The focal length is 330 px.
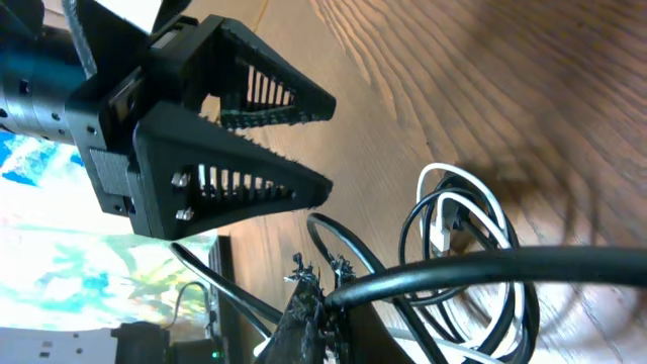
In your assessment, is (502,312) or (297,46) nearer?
(502,312)

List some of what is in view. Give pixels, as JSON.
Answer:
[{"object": "black cable", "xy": [485, 268]}]

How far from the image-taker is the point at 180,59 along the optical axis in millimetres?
144

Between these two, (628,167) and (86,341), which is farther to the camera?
(86,341)

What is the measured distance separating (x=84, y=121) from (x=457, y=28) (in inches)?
9.68

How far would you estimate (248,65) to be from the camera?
0.601ft

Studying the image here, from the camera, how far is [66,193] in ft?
2.90

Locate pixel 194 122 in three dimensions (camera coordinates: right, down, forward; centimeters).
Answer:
(-4.8, -2.2, 12.4)

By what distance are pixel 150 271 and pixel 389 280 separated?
4.407ft

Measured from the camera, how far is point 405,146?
0.880 ft

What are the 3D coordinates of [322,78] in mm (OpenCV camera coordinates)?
(3, -126, 406)

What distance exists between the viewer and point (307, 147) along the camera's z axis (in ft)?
1.34

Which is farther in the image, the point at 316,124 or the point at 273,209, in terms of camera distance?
the point at 316,124

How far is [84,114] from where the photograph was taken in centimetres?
11.3

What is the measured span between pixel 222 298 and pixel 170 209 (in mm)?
424

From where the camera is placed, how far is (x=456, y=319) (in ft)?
0.67

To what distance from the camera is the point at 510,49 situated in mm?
207

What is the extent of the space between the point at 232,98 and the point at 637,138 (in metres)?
0.20
